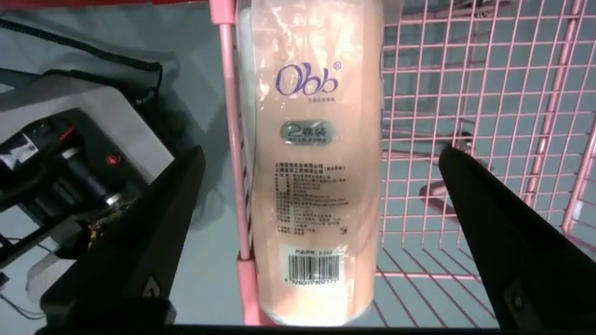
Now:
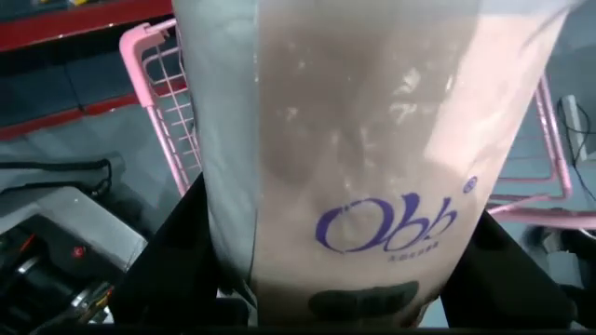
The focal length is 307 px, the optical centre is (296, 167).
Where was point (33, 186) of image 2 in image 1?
[79, 76]
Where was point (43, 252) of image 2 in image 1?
[82, 146]
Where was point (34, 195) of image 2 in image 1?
[78, 87]
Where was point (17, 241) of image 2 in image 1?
[58, 129]
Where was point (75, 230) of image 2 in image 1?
[113, 136]
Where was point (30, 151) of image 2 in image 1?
[85, 28]
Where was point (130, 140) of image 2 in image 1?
[190, 45]
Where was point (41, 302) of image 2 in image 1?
[74, 194]
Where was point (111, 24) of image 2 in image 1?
out of view
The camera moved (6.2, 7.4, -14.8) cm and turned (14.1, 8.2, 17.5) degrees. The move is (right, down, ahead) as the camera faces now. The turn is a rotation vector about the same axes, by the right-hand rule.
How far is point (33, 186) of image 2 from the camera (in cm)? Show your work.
Same point in image 1: (79, 76)
Lens distortion: small
Corrected for the turn = (79, 76) rotated by (-14.1, -8.2, -17.5) degrees = (2, 230)
Shift in y = 230 - 186 = 44 px
Pixels from centre = 230 - 167 = 63 px
Depth = (focal length * move down - pixels from centre * move ahead) / shift = (307 * 7.4 - 63 * (-14.8)) / 44 = (2271.8 - (-932.4)) / 44 = 3204.2 / 44 = 72.8 cm
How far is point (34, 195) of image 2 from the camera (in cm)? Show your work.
Same point in image 1: (78, 87)
Lens distortion: small
Corrected for the turn = (78, 87) rotated by (-14.1, -8.2, -17.5) degrees = (2, 242)
Shift in y = 242 - 195 = 47 px
Pixels from centre = 242 - 167 = 75 px
Depth = (focal length * move down - pixels from centre * move ahead) / shift = (307 * 7.4 - 75 * (-14.8)) / 47 = (2271.8 - (-1110)) / 47 = 3381.8 / 47 = 72.0 cm
